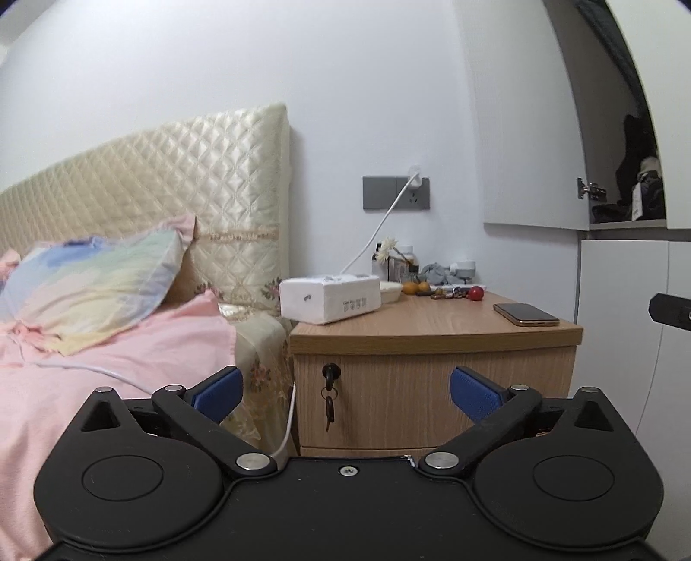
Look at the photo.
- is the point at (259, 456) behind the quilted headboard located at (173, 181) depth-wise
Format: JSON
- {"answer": false}
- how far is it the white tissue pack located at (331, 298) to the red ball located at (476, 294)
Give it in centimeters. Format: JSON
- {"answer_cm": 33.4}
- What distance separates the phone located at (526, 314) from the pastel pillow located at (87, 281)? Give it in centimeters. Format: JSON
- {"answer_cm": 76.9}
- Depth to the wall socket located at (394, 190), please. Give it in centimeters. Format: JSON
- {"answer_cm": 79.8}
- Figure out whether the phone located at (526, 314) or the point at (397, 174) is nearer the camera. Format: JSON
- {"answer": "phone located at (526, 314)"}
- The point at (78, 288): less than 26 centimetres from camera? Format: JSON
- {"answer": false}
